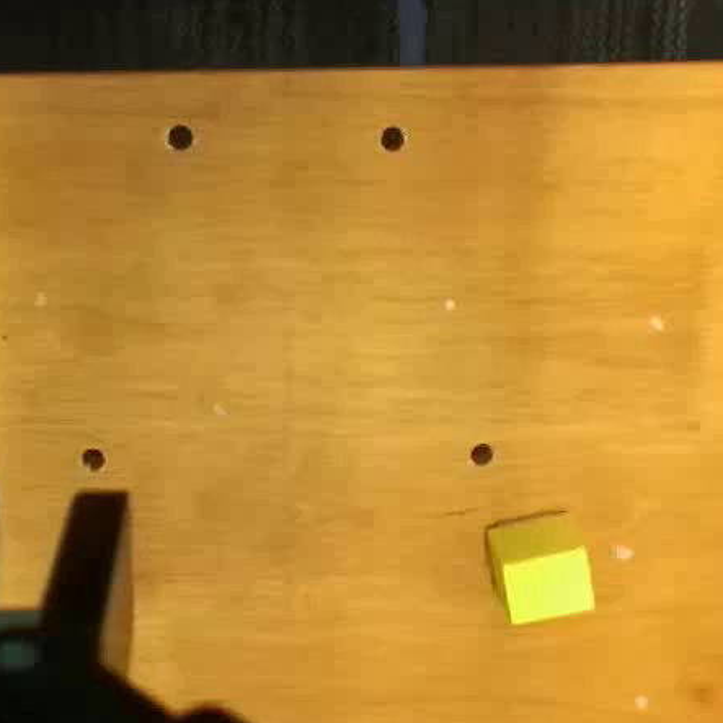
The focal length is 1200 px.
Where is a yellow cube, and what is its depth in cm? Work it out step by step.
Position in the image: (537, 544)
Edge pixels: (530, 517), (549, 617)
Size in the image = √((549 - 530)² + (617 - 517)²) = 102 px
True size ≈ 4.1 cm
Depth = focal length · true size / size in the image = 1200 · 4.1 / 102 = 48.2 cm
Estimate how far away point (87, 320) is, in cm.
47.9
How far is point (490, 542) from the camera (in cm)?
49.8
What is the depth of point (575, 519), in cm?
50.2
